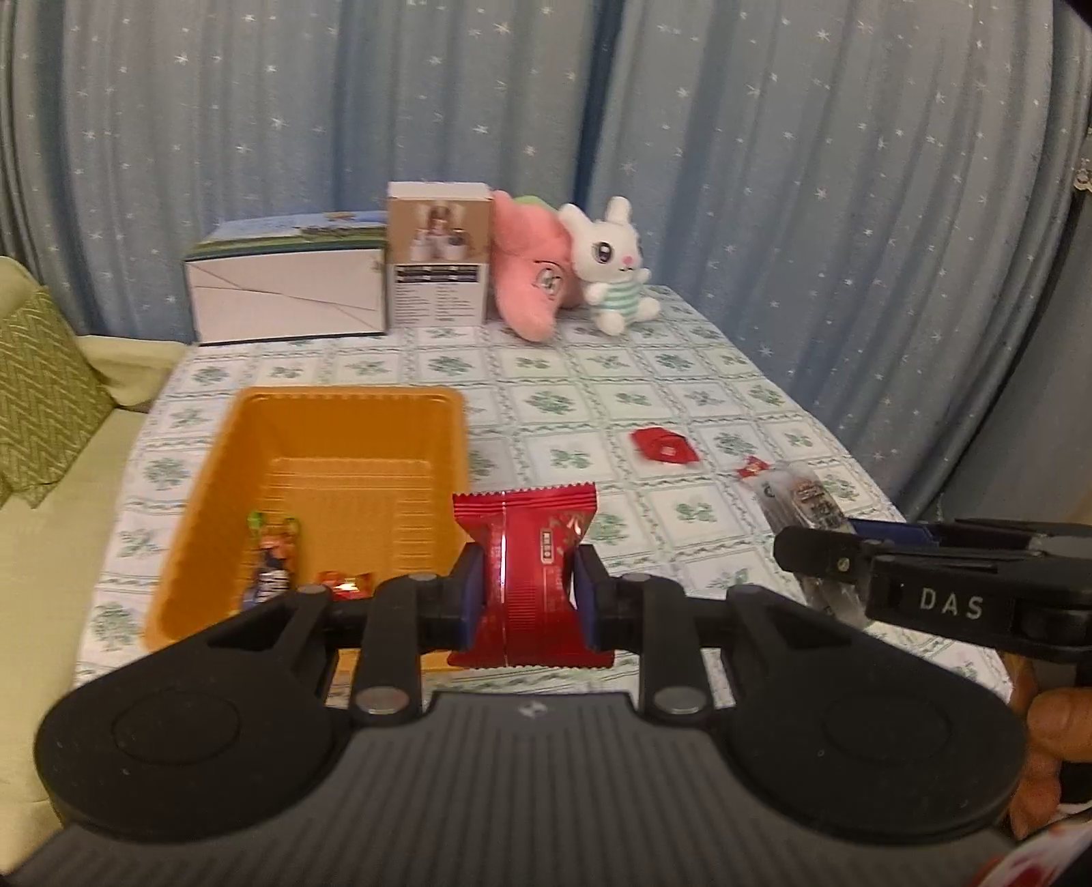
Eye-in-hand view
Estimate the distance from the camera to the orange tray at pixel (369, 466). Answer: 46.6 cm.
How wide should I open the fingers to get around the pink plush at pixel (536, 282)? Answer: 11.3 cm.
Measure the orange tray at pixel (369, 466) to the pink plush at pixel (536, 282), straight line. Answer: 36.4 cm.
